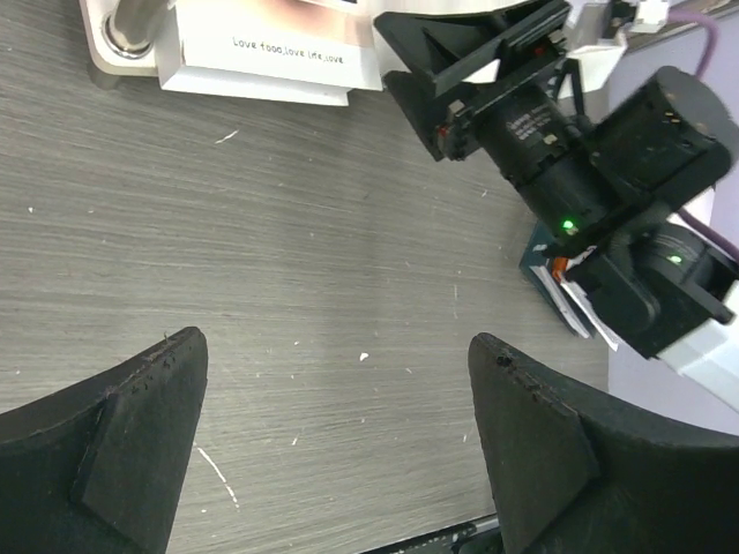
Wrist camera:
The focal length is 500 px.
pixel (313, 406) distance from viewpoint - 45.5 cm
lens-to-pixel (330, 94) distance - 40.2 cm
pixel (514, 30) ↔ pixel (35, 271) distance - 35.0 cm
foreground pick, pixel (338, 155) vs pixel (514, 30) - pixel (514, 30)
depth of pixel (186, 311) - 38.4 cm
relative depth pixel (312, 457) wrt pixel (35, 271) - 13.2 cm
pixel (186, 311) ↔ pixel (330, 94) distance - 20.8 cm
